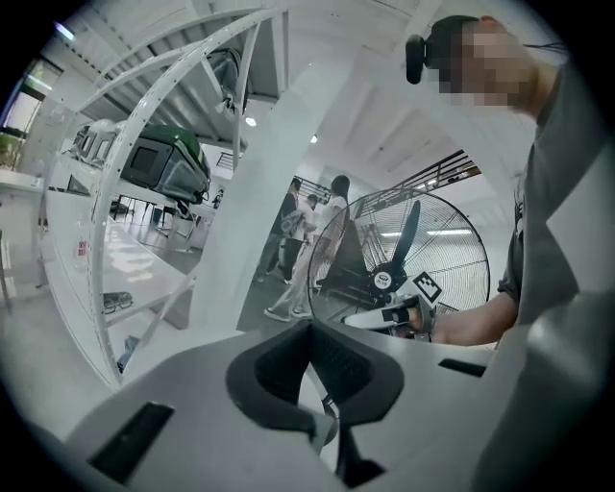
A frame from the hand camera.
please estimate depth for the spot at (274, 164)
Answer in cm. Use a full sentence.
=> The depth of the spot at (274, 164) is 59.7 centimetres.
Between the spot at (392, 311) and the spot at (243, 137), how far is it? Answer in cm. Use a full sentence.
=> The segment joining the spot at (243, 137) and the spot at (392, 311) has a length of 89.4 centimetres.
Find out if the spot at (230, 197) is farther than 100 centimetres from the camera
=> No.
Figure out whether the spot at (281, 135) or the spot at (233, 347) is nearer the camera. Use a full sentence.
=> Comparing how far the spot at (233, 347) and the spot at (281, 135) are from the camera, the nearer is the spot at (233, 347).
Between the spot at (281, 135) and the spot at (274, 164), how far is it? Answer in cm. Use a full sentence.
=> The estimated distance from the spot at (281, 135) to the spot at (274, 164) is 15.8 centimetres.
What's the as-the-crow-flies distance from the spot at (345, 365) to the spot at (233, 347)? Answer in cm. Use a full sentence.
=> The distance of the spot at (345, 365) from the spot at (233, 347) is about 6.3 centimetres.
